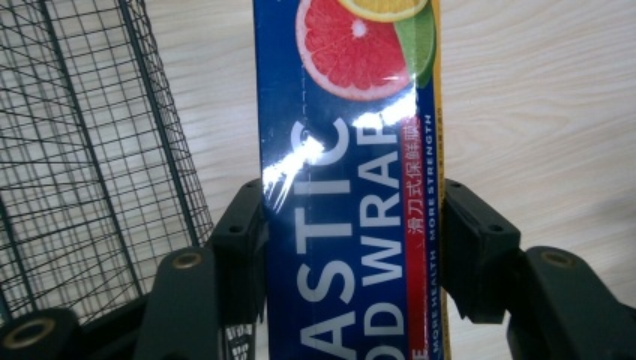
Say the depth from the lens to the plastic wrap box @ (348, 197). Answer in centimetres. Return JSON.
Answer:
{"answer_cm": 8}
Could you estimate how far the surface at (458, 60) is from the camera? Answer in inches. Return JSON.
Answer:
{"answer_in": 12}
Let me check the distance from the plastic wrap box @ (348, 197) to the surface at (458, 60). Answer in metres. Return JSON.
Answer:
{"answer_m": 0.29}
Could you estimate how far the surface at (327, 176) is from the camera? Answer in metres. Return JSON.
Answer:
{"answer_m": 0.08}
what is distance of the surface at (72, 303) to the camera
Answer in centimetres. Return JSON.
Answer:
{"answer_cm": 27}
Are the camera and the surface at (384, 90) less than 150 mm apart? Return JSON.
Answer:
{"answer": true}
